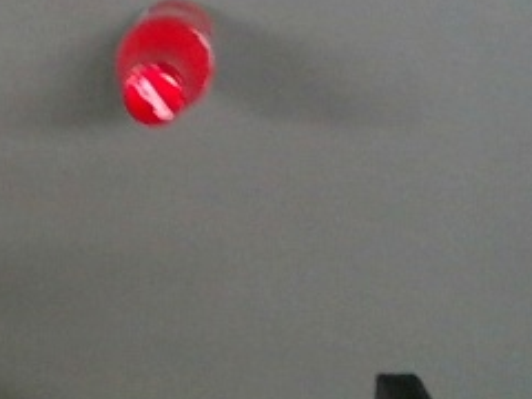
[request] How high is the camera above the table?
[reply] It's 549 millimetres up.
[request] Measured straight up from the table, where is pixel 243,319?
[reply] Its height is 0 millimetres.
